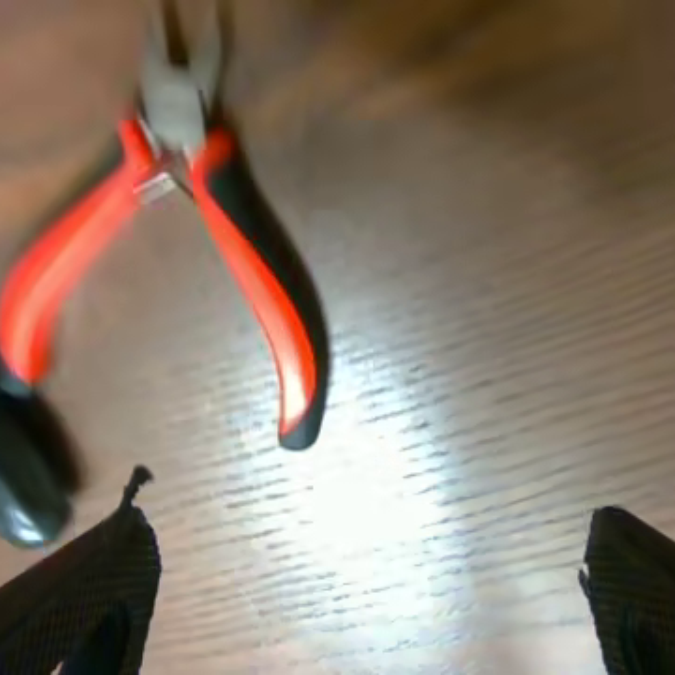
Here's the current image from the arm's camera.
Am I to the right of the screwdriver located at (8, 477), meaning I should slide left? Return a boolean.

True

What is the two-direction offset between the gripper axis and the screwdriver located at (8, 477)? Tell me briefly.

Shift 9.7 centimetres to the left and 3.2 centimetres down.

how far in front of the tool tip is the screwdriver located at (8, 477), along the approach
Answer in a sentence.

Along the tool axis, the screwdriver located at (8, 477) sits beyond the tool tip by 6.0 centimetres.

